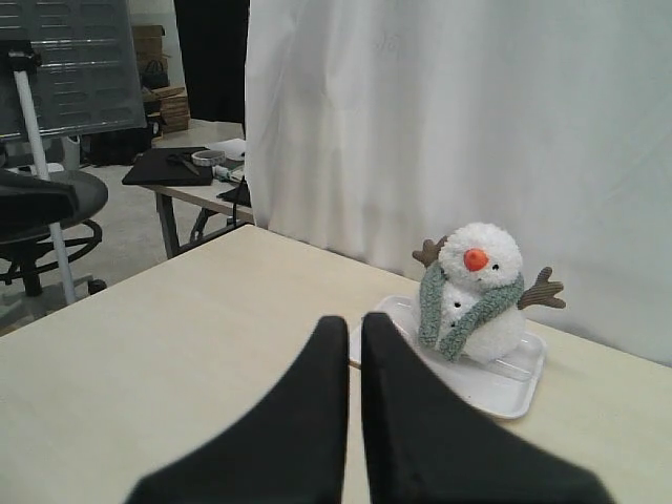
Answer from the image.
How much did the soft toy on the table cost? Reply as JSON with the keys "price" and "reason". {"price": null, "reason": "I can't tell what the toy cost from a photo, and no price tag is visible."}
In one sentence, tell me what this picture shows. A plush snowman with a grey-green scarf sits on a white tray on a pale tabletop, with a white curtain-like backdrop behind it and your dark gripper at the bottom of the view.
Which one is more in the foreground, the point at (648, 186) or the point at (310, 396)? the point at (310, 396)
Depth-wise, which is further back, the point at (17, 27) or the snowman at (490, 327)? the point at (17, 27)
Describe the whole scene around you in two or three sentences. My dark gripper fingers reach in from the bottom over a light-coloured table, where a plush snowman with an orange-red nose and brown stick-like arms rests on a white tray. A white sheet-like backdrop hangs behind the table on the right. On the left, the background shows a dark swivel chair, another table with some items on it, and some stacked brown objects further back.
